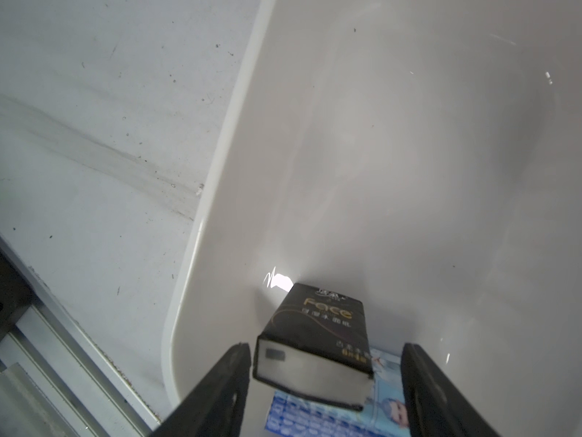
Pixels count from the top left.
Up or down in image to aim the jaws at the light blue packet at column 326, row 416	Down
the black packet at column 318, row 329 lateral position vs fingertips	Left: 0.004m
jaw tips to the black packet at column 318, row 329 forward along the approach axis	0.014m
